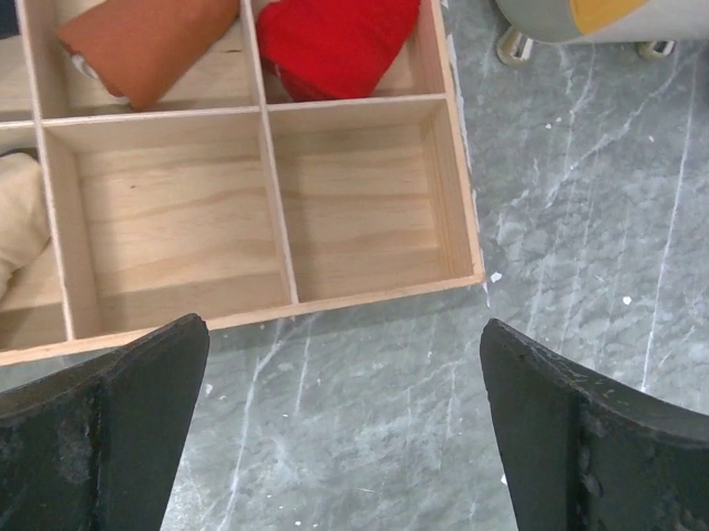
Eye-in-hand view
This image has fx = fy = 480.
Operator: Tell me: point x=258, y=107 or point x=522, y=318, which is nearer the camera?
[A] point x=522, y=318 [B] point x=258, y=107
Robot: [B]
Operator: Looking at this photo, is point x=178, y=185 or point x=523, y=38 farther from where the picture was taken?
[A] point x=523, y=38 [B] point x=178, y=185
Robot: [A]
Operator: Tell me how far into the scene point x=410, y=498 sits, measured from the camera.
[A] 22 centimeters [B] 66 centimeters [C] 32 centimeters [D] 46 centimeters
Robot: [C]
Operator: Which of point x=464, y=506 and point x=633, y=415 is at the greater distance from the camera?
[A] point x=464, y=506 [B] point x=633, y=415
Robot: [A]
